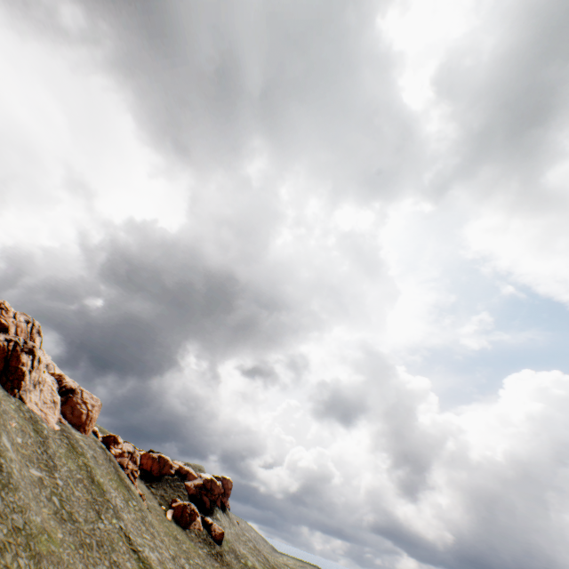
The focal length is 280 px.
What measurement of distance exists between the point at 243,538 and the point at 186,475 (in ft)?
75.5

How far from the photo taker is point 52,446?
36.3 meters

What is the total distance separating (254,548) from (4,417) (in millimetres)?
71164

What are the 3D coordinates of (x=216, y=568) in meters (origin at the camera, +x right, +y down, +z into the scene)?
(-12.10, 50.55, 50.62)

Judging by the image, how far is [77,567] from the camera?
82.5 ft

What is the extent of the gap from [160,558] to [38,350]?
113ft

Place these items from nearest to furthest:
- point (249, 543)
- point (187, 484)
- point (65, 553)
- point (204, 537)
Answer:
point (65, 553) < point (204, 537) < point (187, 484) < point (249, 543)

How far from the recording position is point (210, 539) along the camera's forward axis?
56.8 m

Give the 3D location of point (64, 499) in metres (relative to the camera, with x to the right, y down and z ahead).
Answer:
(-23.82, 23.24, 30.80)

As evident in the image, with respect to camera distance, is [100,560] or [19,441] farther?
[19,441]

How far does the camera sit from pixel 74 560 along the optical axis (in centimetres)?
2544

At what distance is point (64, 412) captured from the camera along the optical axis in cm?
4688

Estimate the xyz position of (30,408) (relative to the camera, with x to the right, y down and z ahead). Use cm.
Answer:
(-3493, 1707, 3916)

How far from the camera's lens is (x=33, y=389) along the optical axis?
41531 millimetres

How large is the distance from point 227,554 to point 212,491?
47.7ft

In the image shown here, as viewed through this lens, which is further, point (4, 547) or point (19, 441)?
point (19, 441)

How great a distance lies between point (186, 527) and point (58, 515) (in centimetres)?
3765

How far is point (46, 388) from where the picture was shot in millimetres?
43938

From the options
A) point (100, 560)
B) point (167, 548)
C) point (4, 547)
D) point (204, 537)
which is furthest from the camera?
point (204, 537)

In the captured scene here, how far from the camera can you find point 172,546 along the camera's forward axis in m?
46.6

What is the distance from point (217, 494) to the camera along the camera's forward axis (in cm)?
7000

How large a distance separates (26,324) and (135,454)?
36.0 meters
